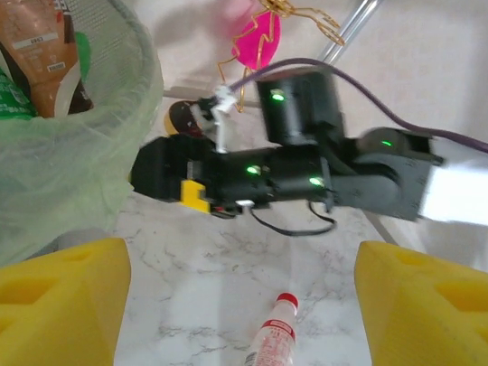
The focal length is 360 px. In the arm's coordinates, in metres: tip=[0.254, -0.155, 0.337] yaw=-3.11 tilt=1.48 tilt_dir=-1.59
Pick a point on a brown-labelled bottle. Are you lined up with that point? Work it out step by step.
Brown-labelled bottle: at (32, 23)
Spot straight below the gripper: below the image
Gap right in the image ≈ -0.117 m
Gap up in the image ≈ 0.143 m
Image right, in the arm's axes = (cos(yaw), sin(yaw)) = (cos(-3.11), sin(-3.11)) = (-1.000, -0.032)
Image up, in the arm's axes = (-sin(yaw), cos(yaw)) = (0.032, -1.000)
Move = gap right · image right + gap up · image up = -0.117 · (-1.000, -0.032) + 0.143 · (0.032, -1.000) = (0.122, -0.139) m
Target = tip + move = (0.254, -0.155) + (0.122, -0.139) = (0.376, -0.294) m
Distance to move = √(0.122² + (-0.139)²) = 0.185 m
Lined up (within 0.02 m)? 0.185 ≥ 0.02, so no
